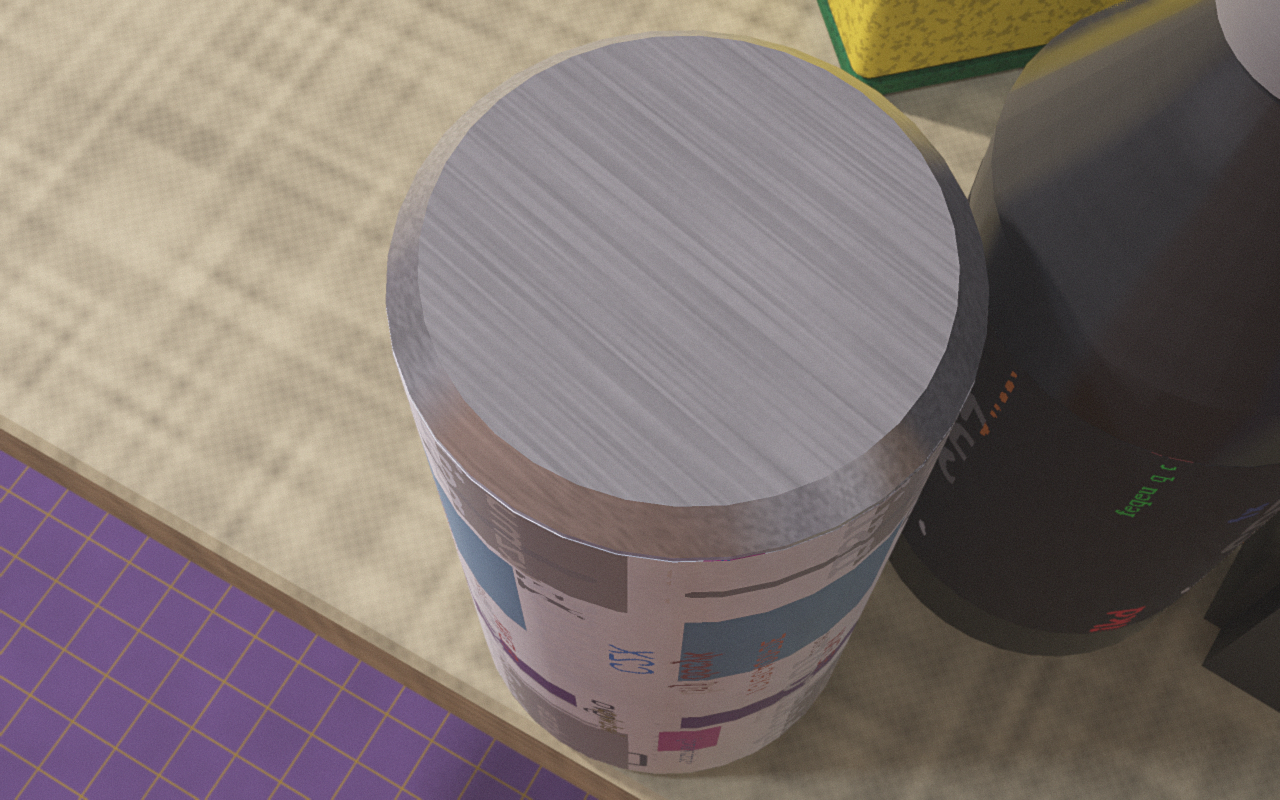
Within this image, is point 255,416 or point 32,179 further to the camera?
point 32,179

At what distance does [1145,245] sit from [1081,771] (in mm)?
124

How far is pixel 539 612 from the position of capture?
0.183 metres

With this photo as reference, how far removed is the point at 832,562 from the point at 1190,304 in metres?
0.049

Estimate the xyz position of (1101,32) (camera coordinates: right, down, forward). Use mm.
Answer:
(55, -44, 179)

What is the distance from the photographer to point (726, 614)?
0.168 metres

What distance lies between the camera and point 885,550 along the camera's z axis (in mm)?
182

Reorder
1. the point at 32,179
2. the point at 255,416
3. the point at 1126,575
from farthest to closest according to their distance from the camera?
the point at 32,179 > the point at 255,416 > the point at 1126,575

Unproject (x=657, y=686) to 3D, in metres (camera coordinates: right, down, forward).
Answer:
(0.002, 0.038, 0.197)

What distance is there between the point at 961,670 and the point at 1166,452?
9.1cm

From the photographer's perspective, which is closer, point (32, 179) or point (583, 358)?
point (583, 358)

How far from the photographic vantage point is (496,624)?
0.697 feet

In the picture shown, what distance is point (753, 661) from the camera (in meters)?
0.190

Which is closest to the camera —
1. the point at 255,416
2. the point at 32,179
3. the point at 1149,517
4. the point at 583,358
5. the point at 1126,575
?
the point at 583,358

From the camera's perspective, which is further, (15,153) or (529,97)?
(15,153)

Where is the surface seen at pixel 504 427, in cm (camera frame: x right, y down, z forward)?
(-1.4, 0.3, 15.1)

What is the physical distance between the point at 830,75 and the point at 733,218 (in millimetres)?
22

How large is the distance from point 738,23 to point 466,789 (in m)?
0.659

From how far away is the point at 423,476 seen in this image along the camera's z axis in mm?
279

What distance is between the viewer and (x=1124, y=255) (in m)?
0.168

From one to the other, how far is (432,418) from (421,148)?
16.7 cm

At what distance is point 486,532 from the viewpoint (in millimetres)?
168

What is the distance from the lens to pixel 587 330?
155mm
